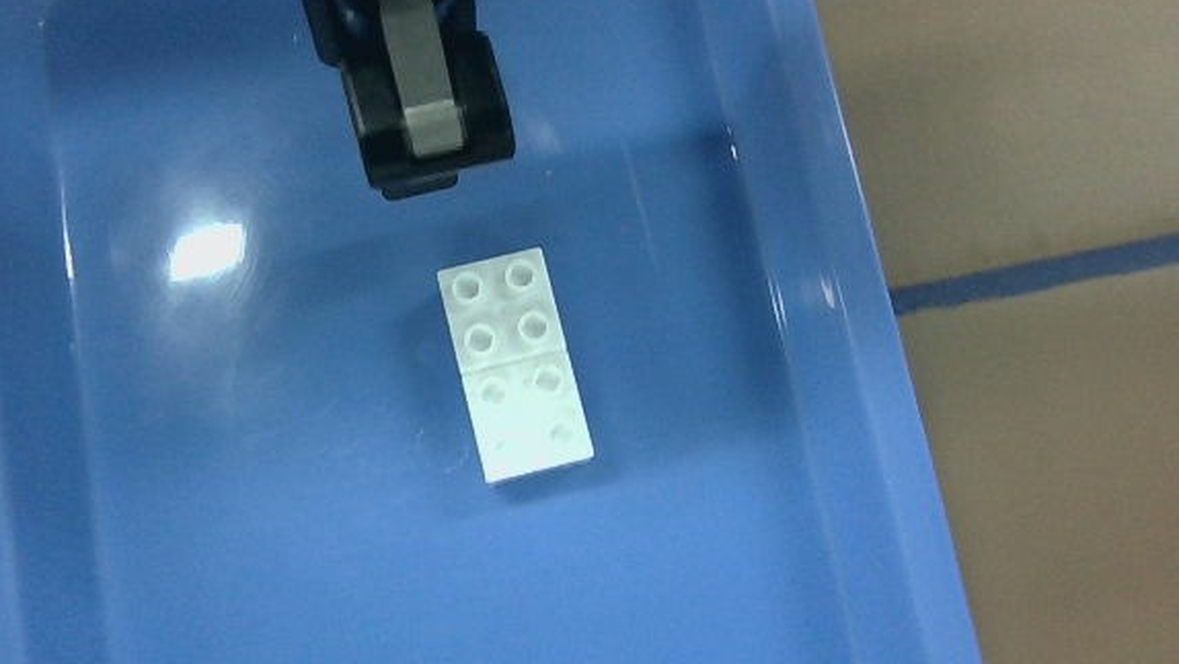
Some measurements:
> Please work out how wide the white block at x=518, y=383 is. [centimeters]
Approx. 3.1 cm
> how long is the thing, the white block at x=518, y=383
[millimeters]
Approx. 63 mm
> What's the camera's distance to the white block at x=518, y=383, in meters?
Approx. 0.273 m
